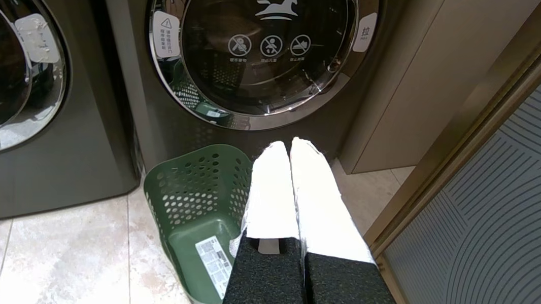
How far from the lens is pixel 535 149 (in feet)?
1.660

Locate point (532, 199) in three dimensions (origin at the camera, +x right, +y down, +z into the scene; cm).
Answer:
(41.6, 7.7, 52.5)

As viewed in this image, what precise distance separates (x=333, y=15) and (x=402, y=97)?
35.1 centimetres

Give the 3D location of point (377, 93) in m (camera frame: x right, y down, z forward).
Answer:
(0.313, -0.171, 0.977)

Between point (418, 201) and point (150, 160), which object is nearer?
point (418, 201)

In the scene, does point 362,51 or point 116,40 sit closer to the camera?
point 116,40

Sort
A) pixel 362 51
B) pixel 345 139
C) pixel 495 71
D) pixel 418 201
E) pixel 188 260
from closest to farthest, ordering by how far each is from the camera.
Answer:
pixel 495 71, pixel 418 201, pixel 362 51, pixel 188 260, pixel 345 139

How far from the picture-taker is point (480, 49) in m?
0.876

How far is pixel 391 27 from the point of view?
82.5 cm

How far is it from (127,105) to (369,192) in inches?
33.40

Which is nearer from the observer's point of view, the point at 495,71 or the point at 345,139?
the point at 495,71

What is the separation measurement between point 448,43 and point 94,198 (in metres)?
1.104

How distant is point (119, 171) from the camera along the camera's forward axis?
96.7cm

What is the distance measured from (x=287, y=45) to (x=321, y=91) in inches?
6.78

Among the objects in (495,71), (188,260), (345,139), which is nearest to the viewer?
(495,71)

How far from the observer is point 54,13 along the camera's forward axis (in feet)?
1.973

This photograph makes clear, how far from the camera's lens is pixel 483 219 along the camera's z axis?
621 mm

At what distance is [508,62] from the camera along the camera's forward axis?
18.46 inches

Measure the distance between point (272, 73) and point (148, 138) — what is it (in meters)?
0.383

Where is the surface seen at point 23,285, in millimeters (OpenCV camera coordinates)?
(-669, 362, 839)

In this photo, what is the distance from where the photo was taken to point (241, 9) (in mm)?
677

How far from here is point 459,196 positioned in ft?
2.198

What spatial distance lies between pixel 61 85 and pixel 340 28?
0.642 m
